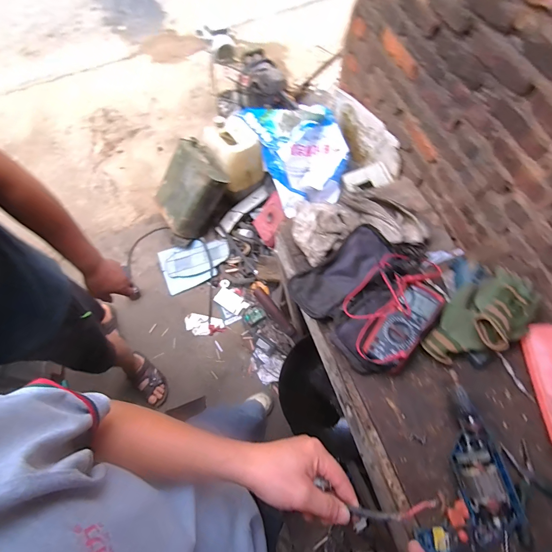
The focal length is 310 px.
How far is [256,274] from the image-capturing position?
143.5cm

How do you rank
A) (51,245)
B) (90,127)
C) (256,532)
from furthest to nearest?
(90,127), (51,245), (256,532)

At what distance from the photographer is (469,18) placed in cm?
79.1

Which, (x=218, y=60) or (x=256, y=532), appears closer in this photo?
(x=256, y=532)

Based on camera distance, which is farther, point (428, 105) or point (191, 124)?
point (191, 124)

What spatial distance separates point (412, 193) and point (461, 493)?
63.8cm

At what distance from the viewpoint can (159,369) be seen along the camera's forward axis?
143.6cm

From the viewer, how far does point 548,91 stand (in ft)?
2.21

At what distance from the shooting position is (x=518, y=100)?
74.4 cm

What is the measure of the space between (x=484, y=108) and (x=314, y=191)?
67.2cm

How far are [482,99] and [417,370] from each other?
747 mm

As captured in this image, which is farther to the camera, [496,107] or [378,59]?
[378,59]

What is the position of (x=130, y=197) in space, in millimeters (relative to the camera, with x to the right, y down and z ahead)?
(-936, -508, 2016)

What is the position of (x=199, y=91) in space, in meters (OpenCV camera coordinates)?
(-0.591, -1.423, 2.415)

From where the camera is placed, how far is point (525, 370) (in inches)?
23.91

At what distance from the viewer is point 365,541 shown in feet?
3.66

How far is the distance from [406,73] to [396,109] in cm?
13.1

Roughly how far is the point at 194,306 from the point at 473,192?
122.6 cm

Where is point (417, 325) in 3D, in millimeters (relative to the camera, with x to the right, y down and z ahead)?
(274, 95, 607)

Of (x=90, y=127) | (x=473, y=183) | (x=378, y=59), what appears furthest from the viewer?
(x=90, y=127)

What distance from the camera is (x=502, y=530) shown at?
0.49 m

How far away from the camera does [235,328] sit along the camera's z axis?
1.49 m

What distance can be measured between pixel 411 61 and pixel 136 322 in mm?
1536
